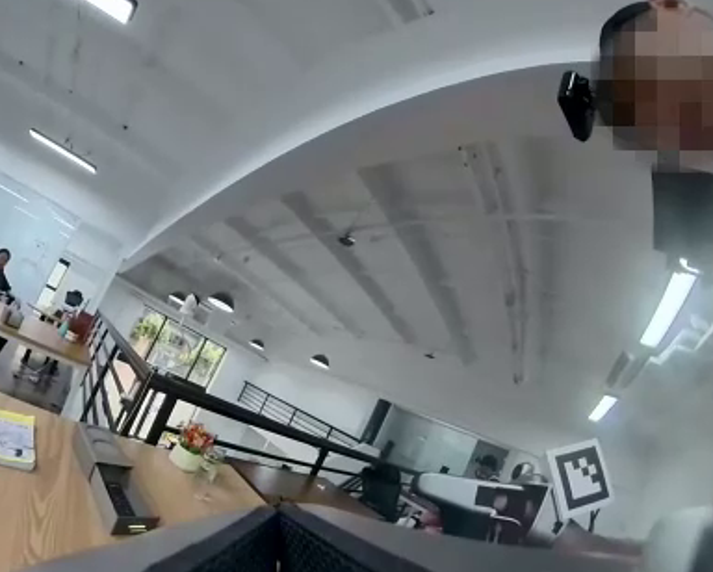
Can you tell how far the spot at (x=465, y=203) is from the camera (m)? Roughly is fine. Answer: 3.0m
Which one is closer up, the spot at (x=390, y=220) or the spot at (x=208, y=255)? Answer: the spot at (x=390, y=220)
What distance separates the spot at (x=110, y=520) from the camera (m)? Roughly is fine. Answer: 0.3m
